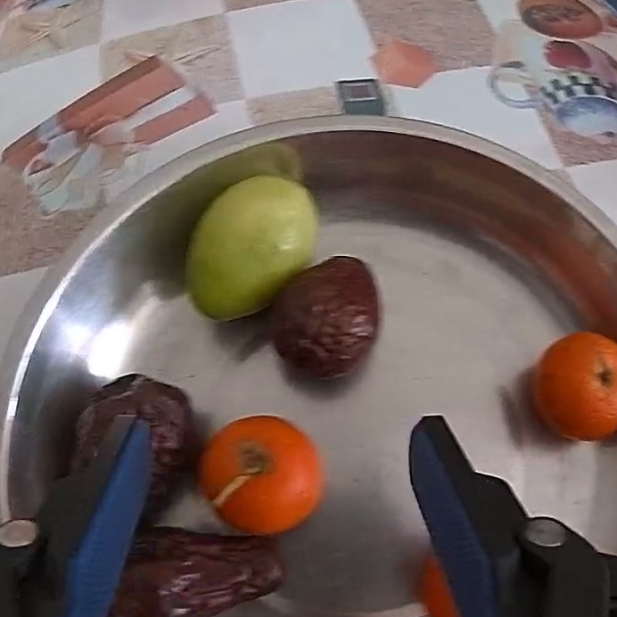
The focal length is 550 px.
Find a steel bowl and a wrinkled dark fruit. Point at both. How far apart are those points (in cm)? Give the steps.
Steel bowl: at (489, 259), depth: about 19.0 cm
Wrinkled dark fruit: at (324, 316), depth: about 16.1 cm
Offset across the image: about 6.6 cm
Depth offset = 19.0 - 16.1 = 2.9 cm
Straight-line distance = sqrt(offset across the image^2 + depth offset^2) = sqrt(6.6^2 + 2.9^2) = 7.2 cm
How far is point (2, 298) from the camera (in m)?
0.20
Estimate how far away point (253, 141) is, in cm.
18.5
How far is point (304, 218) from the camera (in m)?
0.17
